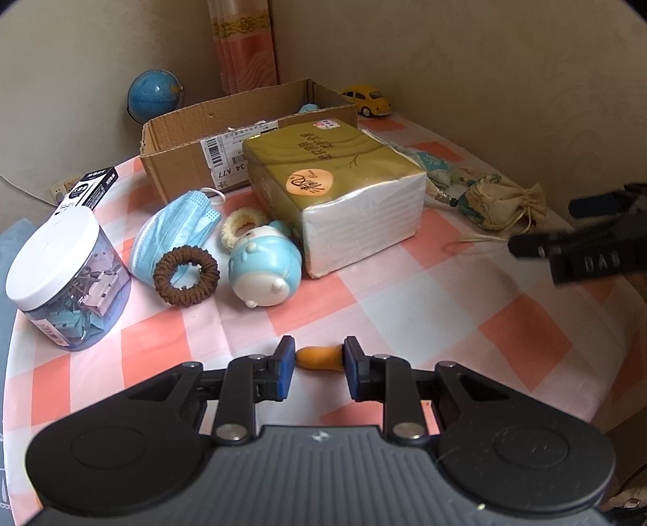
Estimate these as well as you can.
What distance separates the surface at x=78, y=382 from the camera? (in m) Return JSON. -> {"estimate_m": 0.157}
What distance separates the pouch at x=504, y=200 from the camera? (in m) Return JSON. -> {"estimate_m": 0.211}
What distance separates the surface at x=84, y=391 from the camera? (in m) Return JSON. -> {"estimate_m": 0.153}
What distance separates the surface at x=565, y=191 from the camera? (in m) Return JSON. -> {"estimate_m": 0.234}
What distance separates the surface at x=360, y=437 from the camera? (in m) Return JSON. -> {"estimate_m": 0.059}
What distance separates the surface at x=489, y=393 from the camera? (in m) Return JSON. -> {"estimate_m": 0.074}
